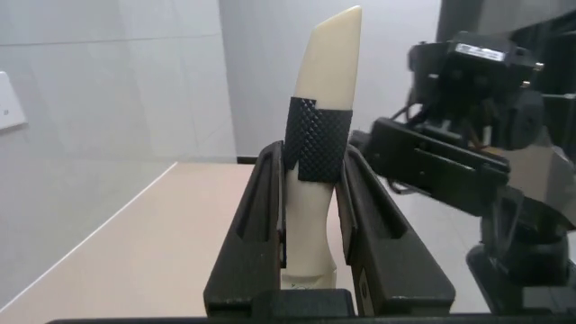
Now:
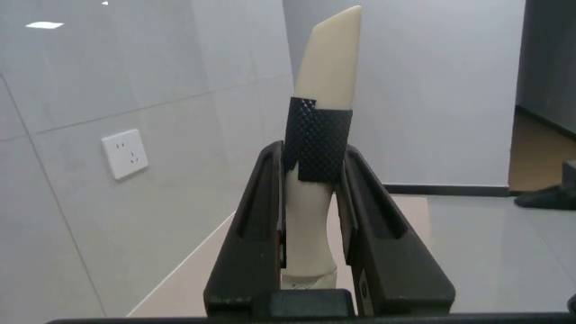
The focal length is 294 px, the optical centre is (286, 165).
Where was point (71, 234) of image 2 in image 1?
out of view
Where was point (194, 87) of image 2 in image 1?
[97, 29]
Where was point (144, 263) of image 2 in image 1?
[28, 244]
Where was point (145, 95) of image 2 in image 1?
[18, 27]
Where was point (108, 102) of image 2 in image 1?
out of view
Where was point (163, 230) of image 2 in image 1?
[56, 204]
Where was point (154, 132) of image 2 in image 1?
[37, 80]
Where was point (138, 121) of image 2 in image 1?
[8, 60]
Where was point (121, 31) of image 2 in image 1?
out of view
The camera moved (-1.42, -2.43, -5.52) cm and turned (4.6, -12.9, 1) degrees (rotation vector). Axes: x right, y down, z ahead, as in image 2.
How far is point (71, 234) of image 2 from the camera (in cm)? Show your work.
Same point in image 1: out of view, so can't triangulate
Estimated depth ≈ 48.4 cm
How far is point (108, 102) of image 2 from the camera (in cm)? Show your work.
Same point in image 1: out of view, so can't triangulate
Estimated depth ≈ 53.4 cm
